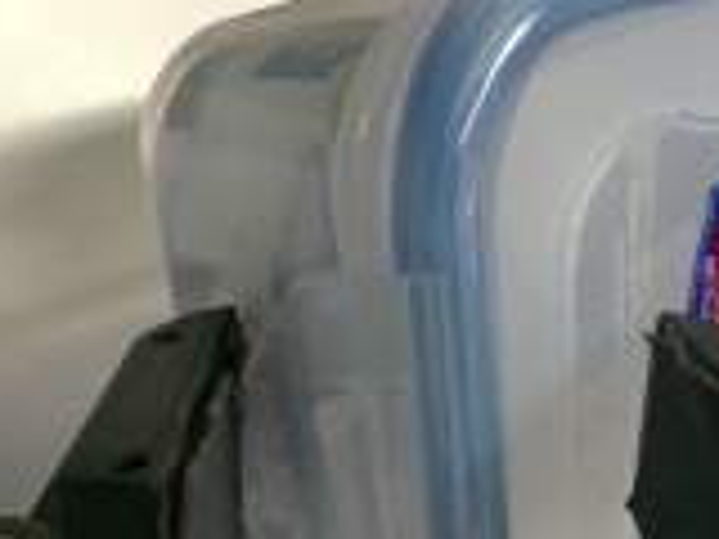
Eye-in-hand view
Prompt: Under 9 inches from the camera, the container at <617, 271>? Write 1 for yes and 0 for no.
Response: 1

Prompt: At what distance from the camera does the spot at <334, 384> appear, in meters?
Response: 0.094

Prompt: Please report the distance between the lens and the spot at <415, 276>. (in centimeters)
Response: 8.3

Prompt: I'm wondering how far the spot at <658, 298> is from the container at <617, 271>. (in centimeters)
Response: 1.2

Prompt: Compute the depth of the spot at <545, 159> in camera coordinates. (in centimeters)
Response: 9.0

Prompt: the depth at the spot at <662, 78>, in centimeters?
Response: 10.3

